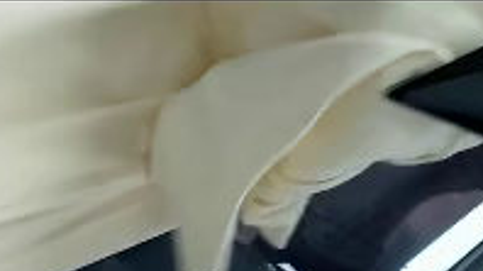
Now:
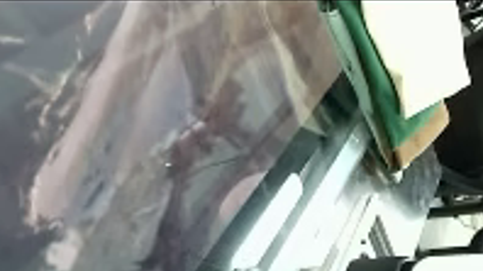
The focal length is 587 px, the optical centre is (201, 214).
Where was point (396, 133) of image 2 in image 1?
out of view
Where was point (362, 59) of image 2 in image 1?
out of view
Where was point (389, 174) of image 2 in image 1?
out of view
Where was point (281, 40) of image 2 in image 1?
out of view
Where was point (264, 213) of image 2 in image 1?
[461, 251]
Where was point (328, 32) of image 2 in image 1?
out of view
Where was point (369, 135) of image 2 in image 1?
out of view
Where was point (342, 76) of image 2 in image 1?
out of view
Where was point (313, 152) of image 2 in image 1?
out of view
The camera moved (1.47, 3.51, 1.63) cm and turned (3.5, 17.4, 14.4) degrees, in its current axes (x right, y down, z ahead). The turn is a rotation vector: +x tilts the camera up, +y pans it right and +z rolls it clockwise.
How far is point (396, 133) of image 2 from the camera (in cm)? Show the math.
In image 1: out of view, so can't triangulate
Estimated depth ≈ 91.2 cm
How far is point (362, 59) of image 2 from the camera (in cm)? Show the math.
In image 1: out of view, so can't triangulate
Estimated depth ≈ 83.9 cm
